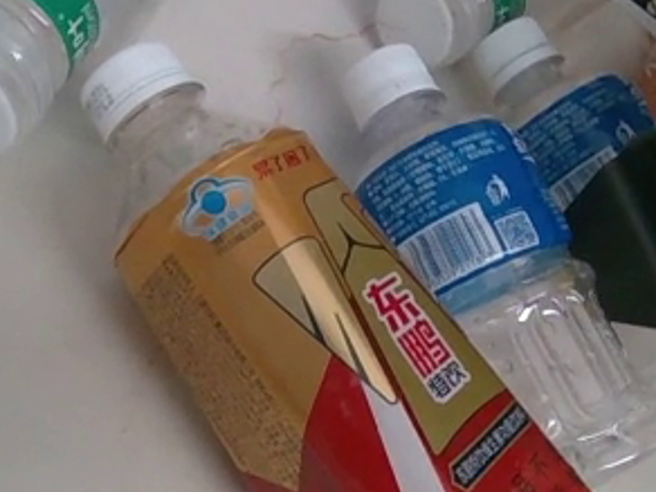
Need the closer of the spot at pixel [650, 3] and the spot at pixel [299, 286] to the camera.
The spot at pixel [299, 286]
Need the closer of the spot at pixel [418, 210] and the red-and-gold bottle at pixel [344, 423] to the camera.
The red-and-gold bottle at pixel [344, 423]
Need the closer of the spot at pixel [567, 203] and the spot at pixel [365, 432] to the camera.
The spot at pixel [365, 432]
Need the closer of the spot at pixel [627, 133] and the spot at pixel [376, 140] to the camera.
The spot at pixel [376, 140]
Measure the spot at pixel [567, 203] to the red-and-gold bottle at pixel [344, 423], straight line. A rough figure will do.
16 cm
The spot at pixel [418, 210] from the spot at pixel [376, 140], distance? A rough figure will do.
3 cm
